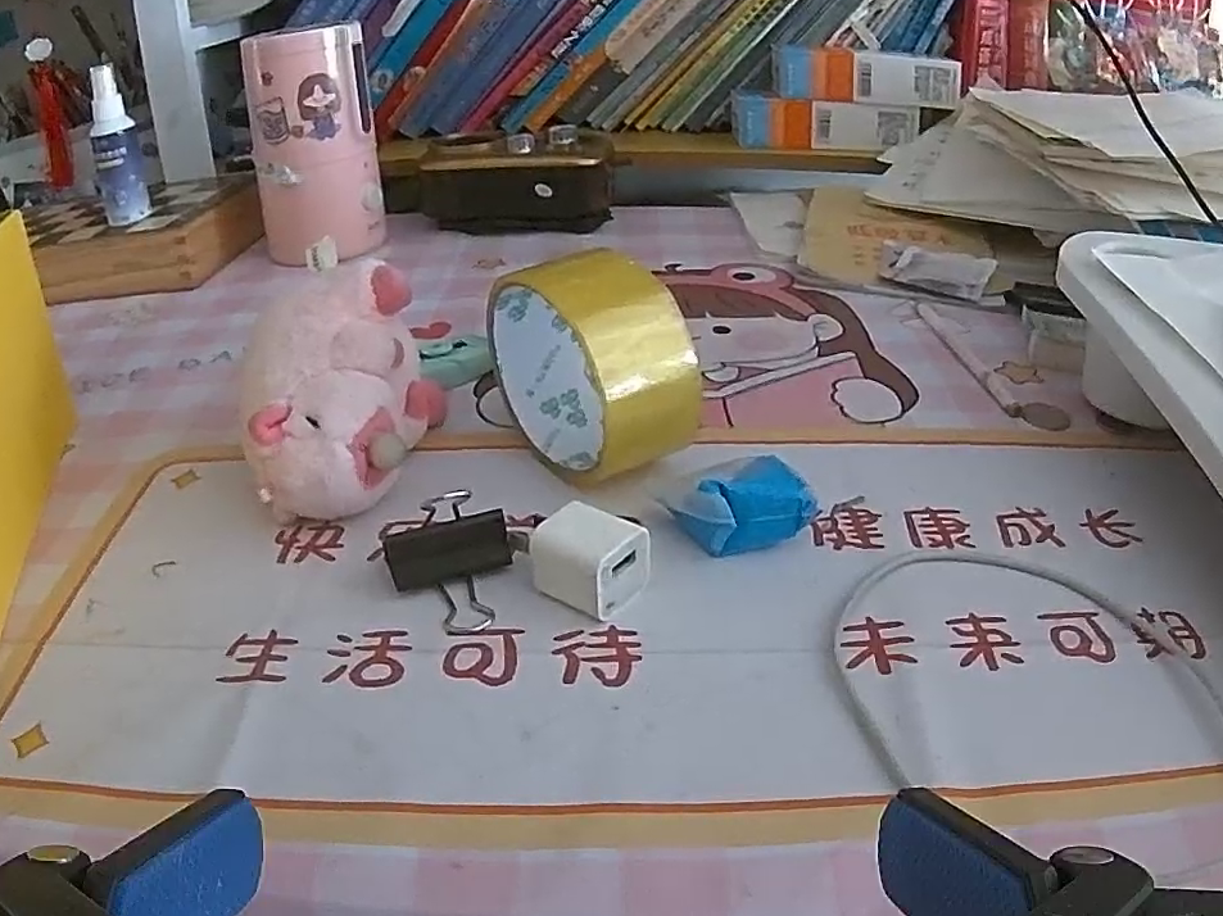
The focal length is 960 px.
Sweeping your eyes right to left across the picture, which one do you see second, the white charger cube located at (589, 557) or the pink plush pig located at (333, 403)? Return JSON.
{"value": "the pink plush pig"}
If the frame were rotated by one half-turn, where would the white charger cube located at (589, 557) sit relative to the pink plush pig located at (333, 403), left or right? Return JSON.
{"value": "left"}
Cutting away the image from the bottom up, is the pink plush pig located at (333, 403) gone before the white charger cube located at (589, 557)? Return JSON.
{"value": "no"}
